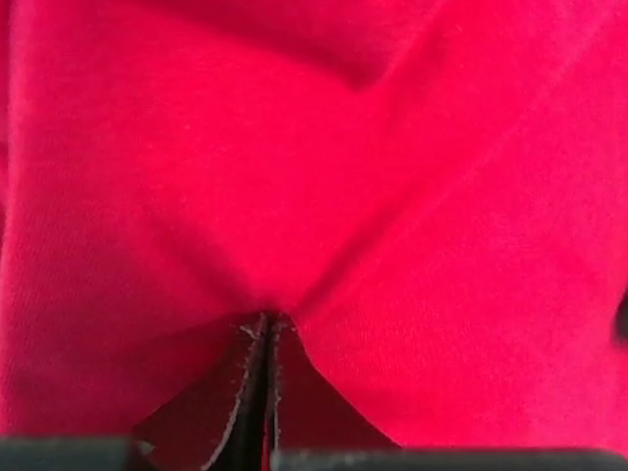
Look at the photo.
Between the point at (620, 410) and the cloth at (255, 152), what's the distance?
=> 0.161 meters
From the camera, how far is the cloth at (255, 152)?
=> 0.135 meters
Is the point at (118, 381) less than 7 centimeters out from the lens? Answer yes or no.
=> No
